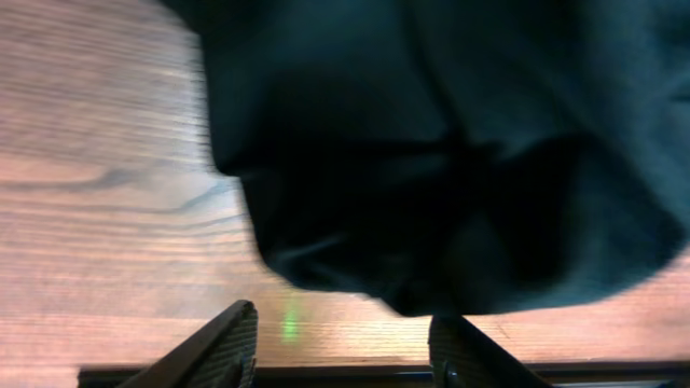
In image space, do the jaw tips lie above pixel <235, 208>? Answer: no
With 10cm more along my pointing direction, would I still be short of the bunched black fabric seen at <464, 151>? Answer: no
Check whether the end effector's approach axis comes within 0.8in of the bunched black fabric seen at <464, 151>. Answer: no
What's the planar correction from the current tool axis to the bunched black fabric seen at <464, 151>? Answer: right: 4.5cm / up: 2.9cm
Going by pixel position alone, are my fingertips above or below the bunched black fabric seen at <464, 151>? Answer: below
